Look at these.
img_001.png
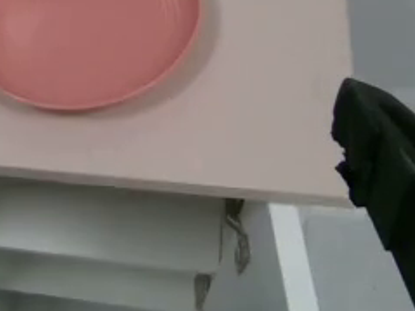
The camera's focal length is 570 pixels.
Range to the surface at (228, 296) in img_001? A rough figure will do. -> 59 centimetres
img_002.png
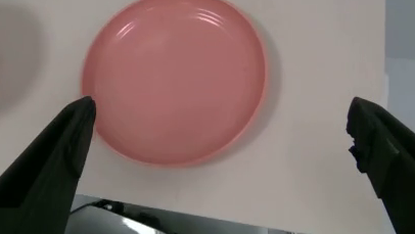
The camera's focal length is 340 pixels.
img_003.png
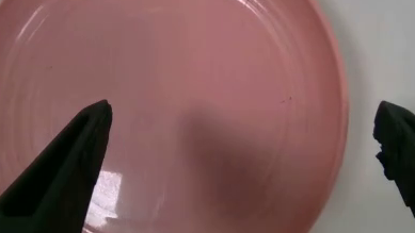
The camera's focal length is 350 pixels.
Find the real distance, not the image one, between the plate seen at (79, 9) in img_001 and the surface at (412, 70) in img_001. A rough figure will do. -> 96 centimetres
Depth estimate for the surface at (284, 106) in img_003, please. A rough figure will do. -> 15 centimetres
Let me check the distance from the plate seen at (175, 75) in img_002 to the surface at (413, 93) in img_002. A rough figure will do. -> 95 centimetres
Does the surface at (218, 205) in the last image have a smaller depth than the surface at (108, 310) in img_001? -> yes
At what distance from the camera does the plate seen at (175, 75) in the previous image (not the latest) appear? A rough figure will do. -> 32 centimetres
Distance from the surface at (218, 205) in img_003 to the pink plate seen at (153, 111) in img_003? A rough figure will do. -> 6 centimetres
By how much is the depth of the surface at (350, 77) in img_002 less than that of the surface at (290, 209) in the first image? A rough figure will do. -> 8 centimetres
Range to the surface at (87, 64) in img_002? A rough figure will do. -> 31 centimetres
